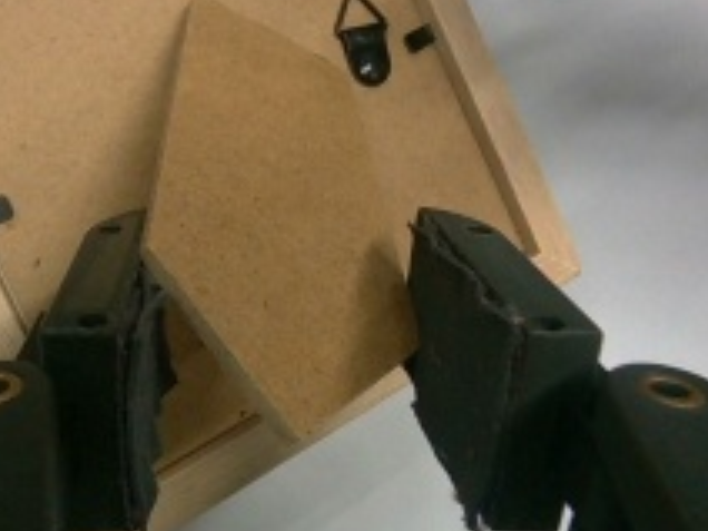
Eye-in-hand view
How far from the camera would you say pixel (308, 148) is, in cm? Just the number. 10.8
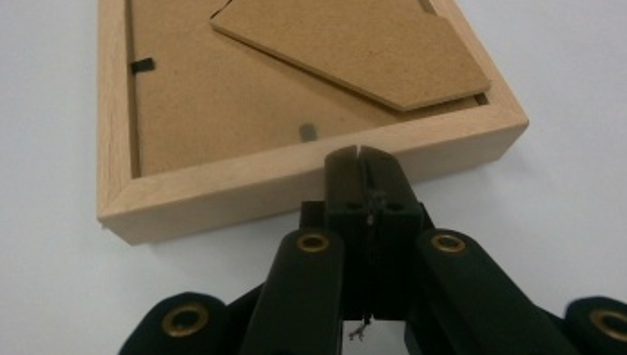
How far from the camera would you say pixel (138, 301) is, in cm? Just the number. 15.1
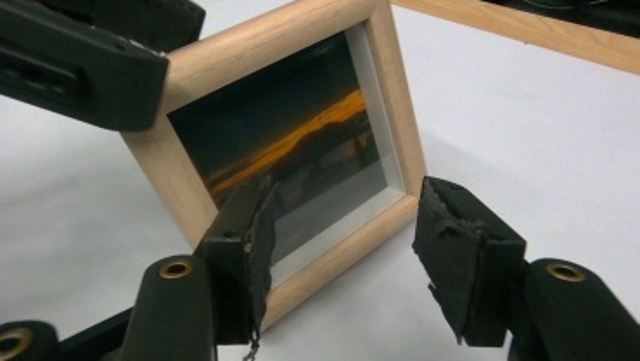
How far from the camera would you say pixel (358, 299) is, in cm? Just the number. 18.5
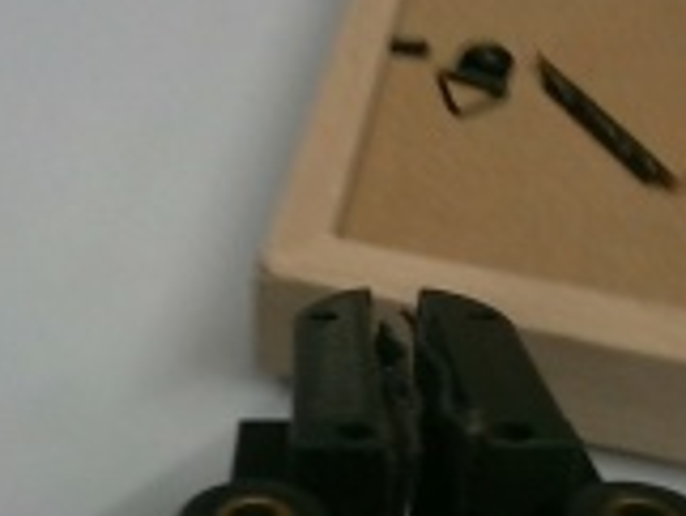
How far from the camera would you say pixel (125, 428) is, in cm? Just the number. 14.4
